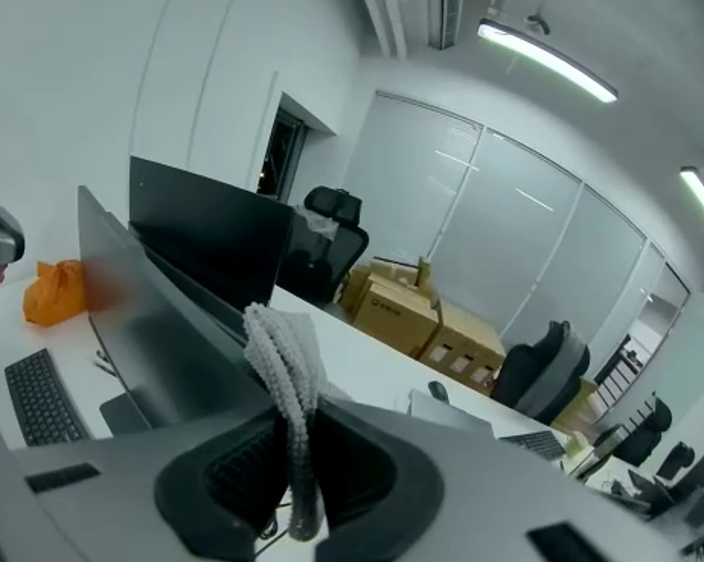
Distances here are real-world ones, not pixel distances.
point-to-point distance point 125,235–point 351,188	8 ft.
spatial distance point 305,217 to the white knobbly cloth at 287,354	4 ft.
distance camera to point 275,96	4 ft.
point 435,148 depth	7 ft.
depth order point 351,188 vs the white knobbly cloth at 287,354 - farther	Point 351,188.
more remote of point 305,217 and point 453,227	Point 453,227.
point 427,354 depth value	7 ft.
